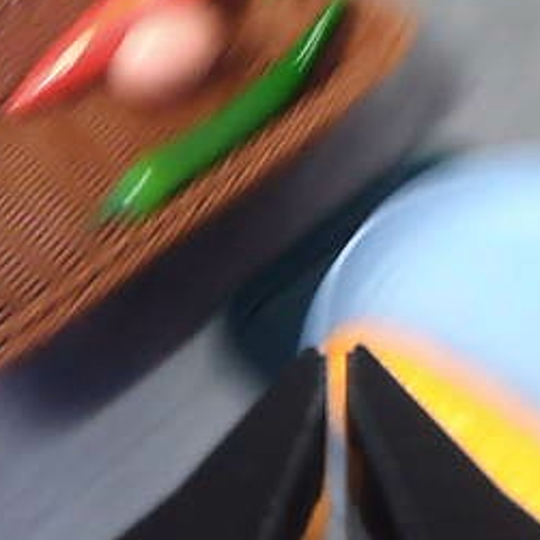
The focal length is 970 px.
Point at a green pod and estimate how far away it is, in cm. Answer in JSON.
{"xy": [173, 164], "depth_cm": 45.8}
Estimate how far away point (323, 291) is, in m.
0.43
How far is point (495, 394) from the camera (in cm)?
37.9
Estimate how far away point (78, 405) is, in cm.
43.0
